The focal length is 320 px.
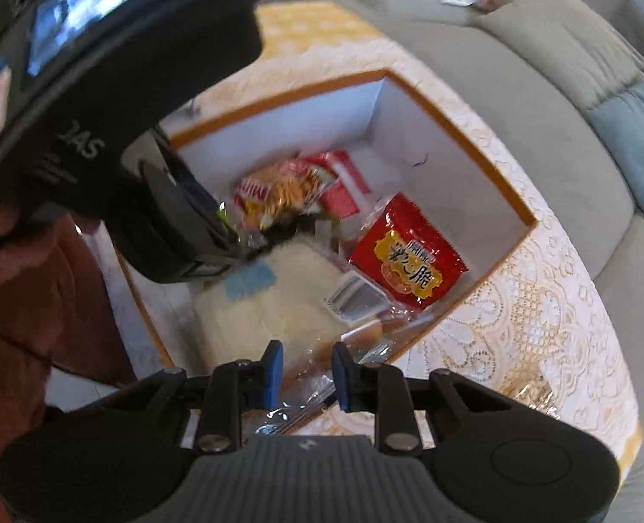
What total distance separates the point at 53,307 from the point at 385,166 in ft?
1.214

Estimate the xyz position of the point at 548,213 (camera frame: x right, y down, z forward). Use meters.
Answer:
(0.354, -0.079, 0.407)

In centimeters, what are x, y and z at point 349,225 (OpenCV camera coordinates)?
(2.7, -3.6, 31.9)

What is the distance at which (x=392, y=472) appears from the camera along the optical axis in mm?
46

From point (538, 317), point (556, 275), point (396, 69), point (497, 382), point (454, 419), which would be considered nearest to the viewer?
point (454, 419)

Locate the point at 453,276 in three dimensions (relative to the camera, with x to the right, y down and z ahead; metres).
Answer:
(0.113, 0.012, 0.259)

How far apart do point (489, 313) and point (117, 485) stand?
1.193ft

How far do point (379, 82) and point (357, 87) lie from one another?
2.9cm

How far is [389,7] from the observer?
2.002 feet

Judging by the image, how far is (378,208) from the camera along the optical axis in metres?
0.326

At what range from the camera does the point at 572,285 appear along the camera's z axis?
36.2 cm

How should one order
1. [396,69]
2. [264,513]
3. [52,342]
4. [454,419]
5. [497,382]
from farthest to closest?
[396,69] → [497,382] → [52,342] → [454,419] → [264,513]

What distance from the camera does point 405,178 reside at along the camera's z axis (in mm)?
354

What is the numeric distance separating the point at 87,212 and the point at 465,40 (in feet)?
2.892

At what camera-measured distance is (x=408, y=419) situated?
0.212 ft

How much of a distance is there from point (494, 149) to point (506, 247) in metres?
0.245

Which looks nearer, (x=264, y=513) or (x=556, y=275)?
(x=264, y=513)

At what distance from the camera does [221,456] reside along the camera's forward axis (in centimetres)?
4.9

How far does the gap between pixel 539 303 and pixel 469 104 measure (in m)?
0.367

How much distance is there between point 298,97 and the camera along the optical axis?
0.257 metres

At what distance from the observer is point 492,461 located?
46 millimetres

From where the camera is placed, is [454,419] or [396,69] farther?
[396,69]

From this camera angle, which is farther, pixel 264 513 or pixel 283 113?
pixel 283 113
